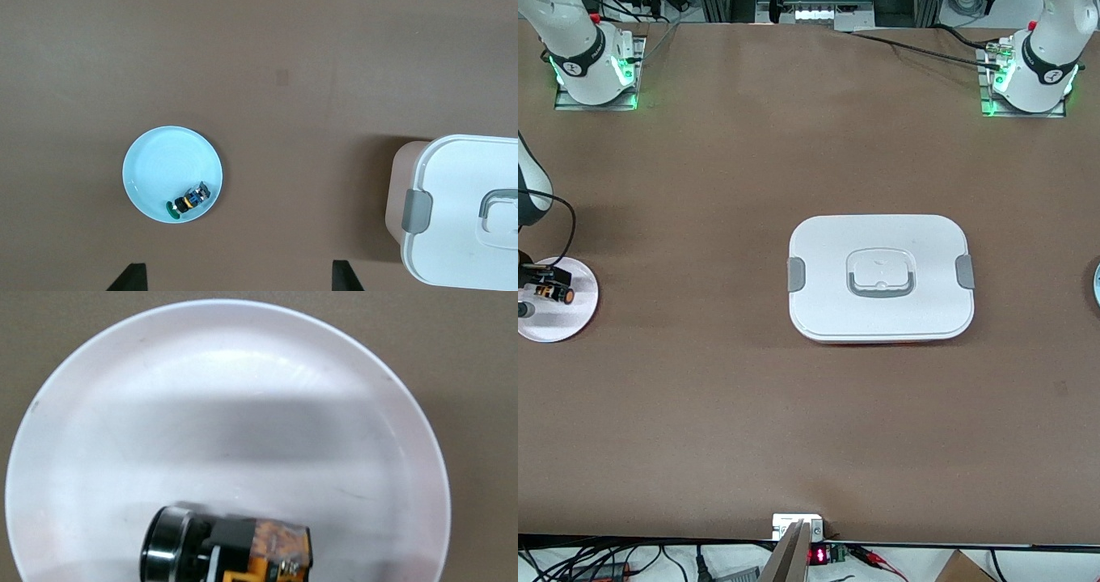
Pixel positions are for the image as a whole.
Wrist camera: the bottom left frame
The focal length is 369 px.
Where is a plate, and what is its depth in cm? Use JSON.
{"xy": [228, 425], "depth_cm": 16.2}
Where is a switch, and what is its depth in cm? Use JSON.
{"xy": [237, 562], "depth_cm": 14.0}
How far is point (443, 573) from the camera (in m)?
0.18
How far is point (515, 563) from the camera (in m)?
0.18
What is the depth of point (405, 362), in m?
0.16
